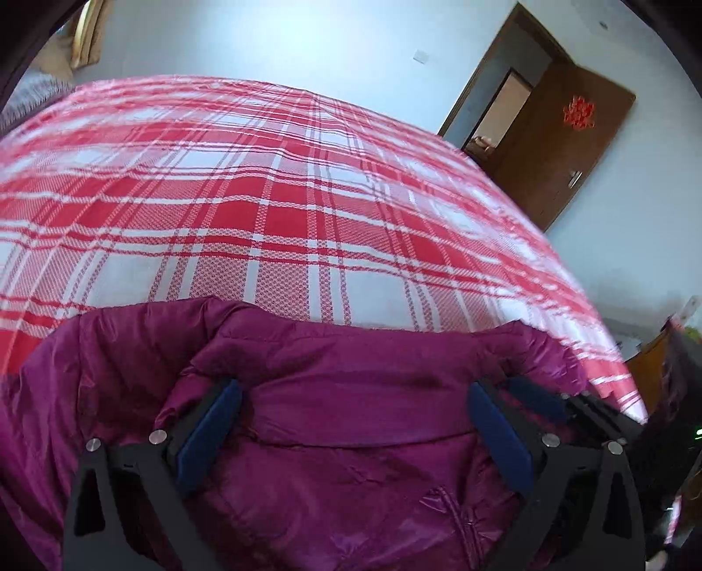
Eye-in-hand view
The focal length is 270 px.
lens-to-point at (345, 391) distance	4.4 in
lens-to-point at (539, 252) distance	16.6 in
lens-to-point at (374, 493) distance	3.6 in
